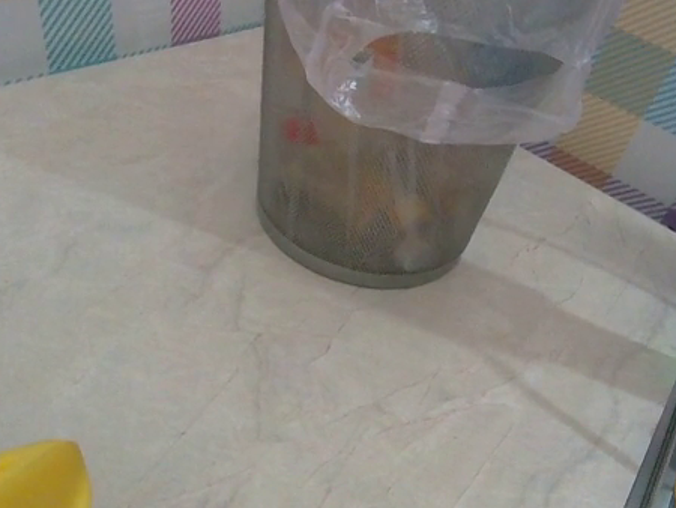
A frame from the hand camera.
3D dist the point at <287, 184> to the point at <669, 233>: 47.8 cm
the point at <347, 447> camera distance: 39.8 cm
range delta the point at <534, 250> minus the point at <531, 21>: 27.0 cm
